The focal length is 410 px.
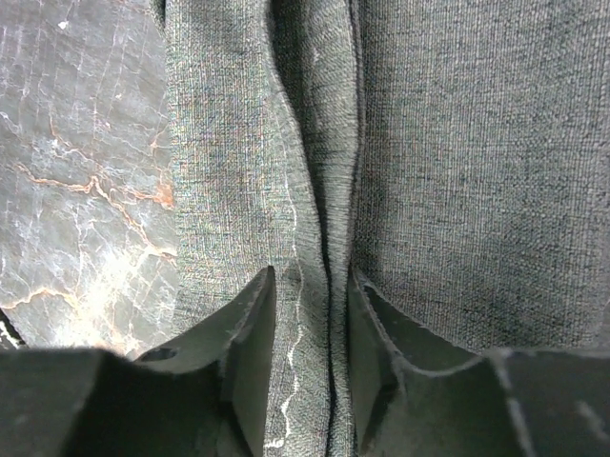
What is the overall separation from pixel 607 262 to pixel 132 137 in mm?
193

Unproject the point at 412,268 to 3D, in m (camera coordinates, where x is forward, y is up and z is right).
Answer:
(0.143, -0.014, 0.038)

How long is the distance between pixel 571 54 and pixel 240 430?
0.127m

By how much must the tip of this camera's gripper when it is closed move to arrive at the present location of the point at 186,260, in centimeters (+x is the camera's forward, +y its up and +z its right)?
(2.3, 0.4, -5.1)

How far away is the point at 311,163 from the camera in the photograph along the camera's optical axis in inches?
5.80

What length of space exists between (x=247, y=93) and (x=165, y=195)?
0.066 m

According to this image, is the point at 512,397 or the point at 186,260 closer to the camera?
the point at 512,397

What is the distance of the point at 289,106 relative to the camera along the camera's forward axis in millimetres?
143

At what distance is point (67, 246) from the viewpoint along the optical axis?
0.722ft

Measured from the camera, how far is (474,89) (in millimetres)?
128

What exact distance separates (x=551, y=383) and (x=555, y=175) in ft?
0.345

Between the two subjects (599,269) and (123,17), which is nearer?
(599,269)

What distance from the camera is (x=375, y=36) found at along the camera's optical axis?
0.455ft

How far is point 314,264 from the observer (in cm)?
14.7

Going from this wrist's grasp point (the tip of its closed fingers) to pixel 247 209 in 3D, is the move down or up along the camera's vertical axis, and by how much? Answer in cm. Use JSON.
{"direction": "up", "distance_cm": 2.4}

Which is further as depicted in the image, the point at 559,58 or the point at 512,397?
the point at 559,58

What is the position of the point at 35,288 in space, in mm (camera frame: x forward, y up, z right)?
(233, -34, -151)

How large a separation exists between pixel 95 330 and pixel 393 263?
0.533 ft

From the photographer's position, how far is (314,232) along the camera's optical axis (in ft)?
0.475

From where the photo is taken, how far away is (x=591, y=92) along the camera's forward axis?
0.110 metres

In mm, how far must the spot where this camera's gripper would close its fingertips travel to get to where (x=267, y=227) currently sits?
26

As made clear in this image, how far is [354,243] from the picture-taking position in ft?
0.488

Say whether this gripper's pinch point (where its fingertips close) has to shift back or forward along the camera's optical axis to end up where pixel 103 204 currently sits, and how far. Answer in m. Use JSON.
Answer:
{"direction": "forward", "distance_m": 0.057}

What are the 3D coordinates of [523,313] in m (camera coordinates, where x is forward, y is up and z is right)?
(0.127, -0.027, 0.069)

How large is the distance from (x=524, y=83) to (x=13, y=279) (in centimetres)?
27.3

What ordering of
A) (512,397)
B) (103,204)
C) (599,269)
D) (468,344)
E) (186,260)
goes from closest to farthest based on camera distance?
(512,397)
(599,269)
(468,344)
(186,260)
(103,204)

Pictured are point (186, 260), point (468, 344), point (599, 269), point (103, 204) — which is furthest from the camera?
point (103, 204)
